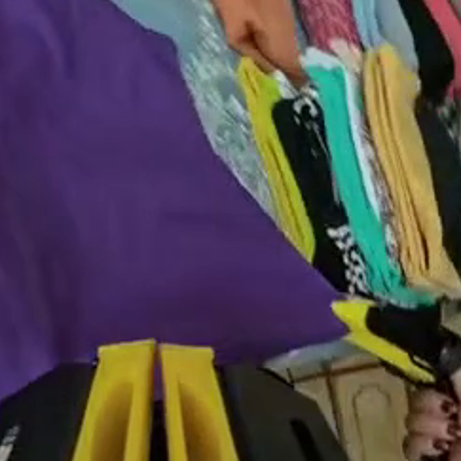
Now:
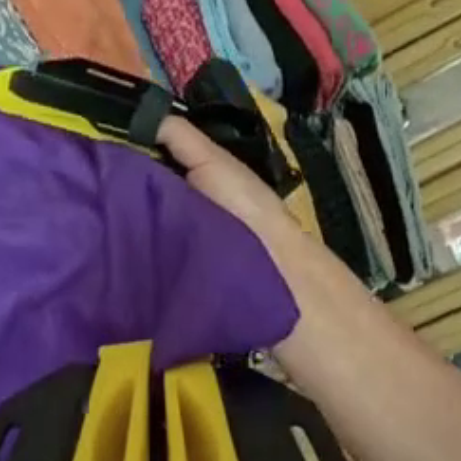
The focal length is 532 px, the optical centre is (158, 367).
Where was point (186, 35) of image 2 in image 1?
[334, 10]
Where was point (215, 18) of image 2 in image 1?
[363, 0]
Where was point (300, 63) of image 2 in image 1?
[438, 56]
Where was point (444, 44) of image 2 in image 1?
out of view
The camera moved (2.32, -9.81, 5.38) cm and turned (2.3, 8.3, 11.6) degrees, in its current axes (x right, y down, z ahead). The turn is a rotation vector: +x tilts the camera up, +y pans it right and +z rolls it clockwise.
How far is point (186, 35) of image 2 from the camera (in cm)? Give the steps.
In image 1: (334, 10)
Lens distortion: too large to triangulate
Depth by eye ~ 107.4 cm
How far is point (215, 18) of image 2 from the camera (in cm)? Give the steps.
In image 1: (363, 0)
Lens distortion: too large to triangulate
Depth by eye ~ 110.0 cm
